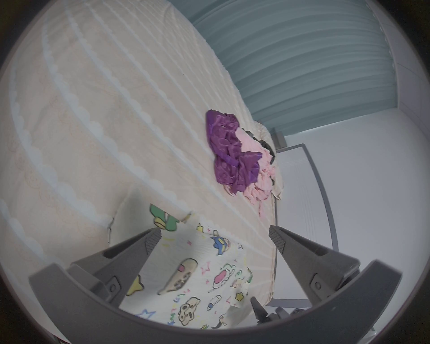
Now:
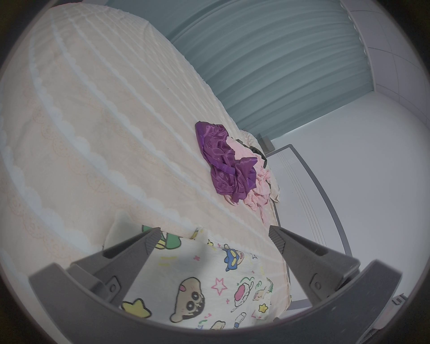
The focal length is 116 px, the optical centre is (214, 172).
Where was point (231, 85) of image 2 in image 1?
[251, 74]
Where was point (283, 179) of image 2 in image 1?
[289, 178]
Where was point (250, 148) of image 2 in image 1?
[260, 141]
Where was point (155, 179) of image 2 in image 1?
[159, 162]
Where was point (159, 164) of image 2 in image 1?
[165, 149]
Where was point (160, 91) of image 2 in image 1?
[174, 76]
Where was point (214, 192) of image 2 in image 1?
[214, 181]
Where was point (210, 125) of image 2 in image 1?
[221, 114]
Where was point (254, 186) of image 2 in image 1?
[256, 180]
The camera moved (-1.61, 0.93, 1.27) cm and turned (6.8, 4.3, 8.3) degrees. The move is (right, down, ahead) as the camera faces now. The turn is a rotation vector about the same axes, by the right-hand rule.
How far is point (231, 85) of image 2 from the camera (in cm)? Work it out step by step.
Same point in image 1: (251, 74)
Lens distortion: too large to triangulate
Depth by eye ≈ 109.6 cm
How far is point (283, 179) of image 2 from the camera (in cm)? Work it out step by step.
Same point in image 1: (289, 178)
Lens distortion: too large to triangulate
Depth by eye ≈ 101.2 cm
